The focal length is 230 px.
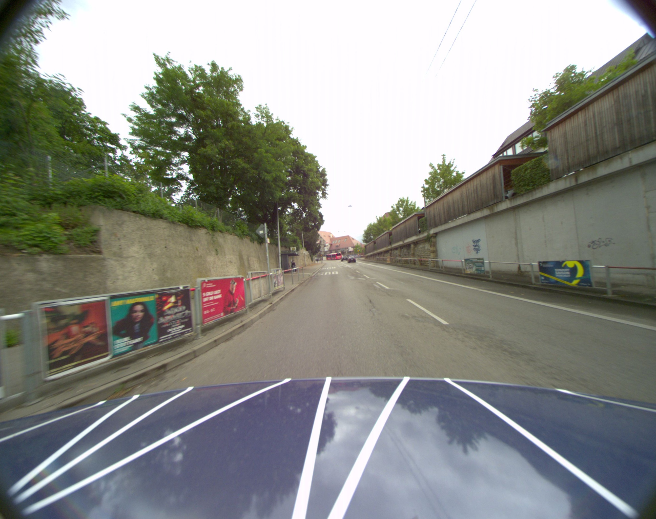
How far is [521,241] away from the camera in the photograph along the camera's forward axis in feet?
39.4

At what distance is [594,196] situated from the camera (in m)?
8.53

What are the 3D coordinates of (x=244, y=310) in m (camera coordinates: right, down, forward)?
(-2.34, 1.34, 6.38)

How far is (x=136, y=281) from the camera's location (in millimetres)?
7443

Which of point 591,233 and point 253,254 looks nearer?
point 591,233

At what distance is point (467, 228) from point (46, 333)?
64.1 ft

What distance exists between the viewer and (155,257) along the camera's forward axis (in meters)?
8.41

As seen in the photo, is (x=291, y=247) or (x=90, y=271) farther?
(x=291, y=247)

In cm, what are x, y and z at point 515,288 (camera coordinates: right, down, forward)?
(818, 116, 1012)

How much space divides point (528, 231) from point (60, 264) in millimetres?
17533

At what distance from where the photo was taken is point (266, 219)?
35416mm

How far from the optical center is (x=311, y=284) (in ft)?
51.1

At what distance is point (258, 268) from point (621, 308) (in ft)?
63.1

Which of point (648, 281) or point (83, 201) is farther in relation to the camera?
point (648, 281)

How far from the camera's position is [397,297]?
9124 millimetres

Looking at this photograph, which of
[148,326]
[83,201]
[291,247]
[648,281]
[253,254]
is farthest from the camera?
[291,247]

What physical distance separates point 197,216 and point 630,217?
56.7 feet

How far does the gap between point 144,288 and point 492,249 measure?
57.8 ft

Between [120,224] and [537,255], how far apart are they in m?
17.1

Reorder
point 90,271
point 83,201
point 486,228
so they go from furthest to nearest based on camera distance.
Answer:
1. point 486,228
2. point 83,201
3. point 90,271

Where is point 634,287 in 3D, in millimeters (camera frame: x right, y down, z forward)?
(10103, 834, 7632)

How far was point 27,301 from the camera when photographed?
15.9ft

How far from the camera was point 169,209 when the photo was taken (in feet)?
32.1
